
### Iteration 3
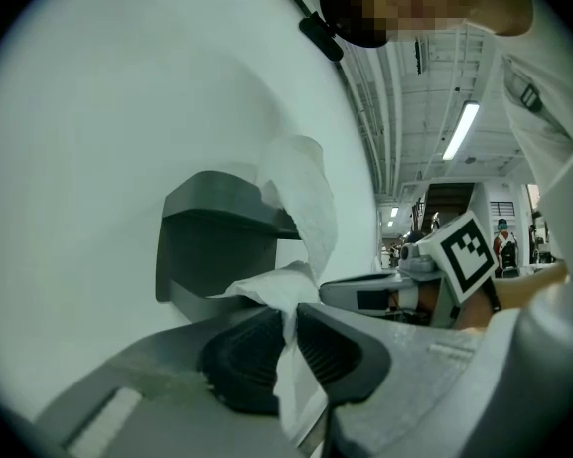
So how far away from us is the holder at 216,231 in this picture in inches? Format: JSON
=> {"estimate_in": 6.4}
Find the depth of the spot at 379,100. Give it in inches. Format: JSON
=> {"estimate_in": 41.3}
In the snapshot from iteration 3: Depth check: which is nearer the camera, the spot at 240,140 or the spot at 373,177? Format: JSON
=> {"estimate": "spot at 240,140"}

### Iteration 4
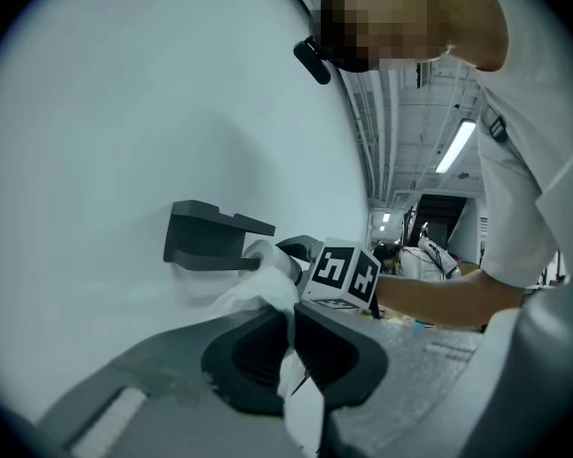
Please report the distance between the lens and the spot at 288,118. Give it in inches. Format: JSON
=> {"estimate_in": 17.8}
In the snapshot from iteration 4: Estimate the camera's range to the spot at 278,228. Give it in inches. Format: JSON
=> {"estimate_in": 18.4}

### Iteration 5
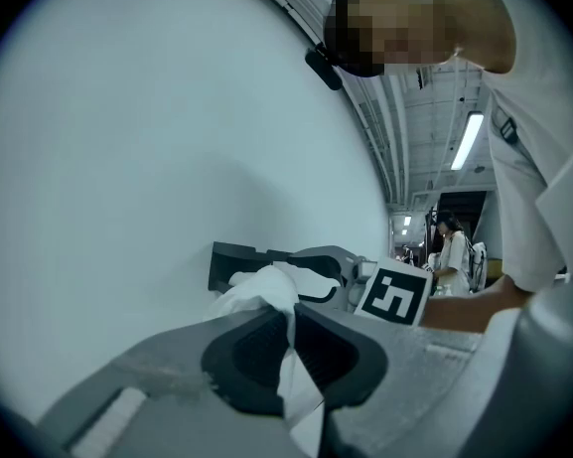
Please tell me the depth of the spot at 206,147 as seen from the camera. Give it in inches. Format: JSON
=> {"estimate_in": 10.3}
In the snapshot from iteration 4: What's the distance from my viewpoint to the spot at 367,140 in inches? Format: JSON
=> {"estimate_in": 67.4}
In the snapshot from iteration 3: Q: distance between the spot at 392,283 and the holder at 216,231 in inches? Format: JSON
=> {"estimate_in": 7.6}
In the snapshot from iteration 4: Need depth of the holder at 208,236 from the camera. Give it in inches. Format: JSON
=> {"estimate_in": 10.8}
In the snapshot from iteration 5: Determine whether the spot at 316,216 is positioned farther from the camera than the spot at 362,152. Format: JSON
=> {"estimate": false}
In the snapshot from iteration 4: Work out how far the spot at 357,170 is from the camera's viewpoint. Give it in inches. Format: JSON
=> {"estimate_in": 68.8}
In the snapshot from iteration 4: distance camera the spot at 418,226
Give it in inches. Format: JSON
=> {"estimate_in": 129.4}
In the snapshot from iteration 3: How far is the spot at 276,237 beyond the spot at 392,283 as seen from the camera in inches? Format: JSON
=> {"estimate_in": 4.9}
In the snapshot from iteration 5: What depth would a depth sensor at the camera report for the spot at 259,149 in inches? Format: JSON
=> {"estimate_in": 14.6}
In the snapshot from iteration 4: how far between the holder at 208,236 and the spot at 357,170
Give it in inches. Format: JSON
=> {"estimate_in": 77.5}
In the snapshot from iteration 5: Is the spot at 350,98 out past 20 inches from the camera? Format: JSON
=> {"estimate": true}
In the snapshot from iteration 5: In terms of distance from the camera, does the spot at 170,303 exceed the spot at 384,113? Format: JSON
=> {"estimate": false}
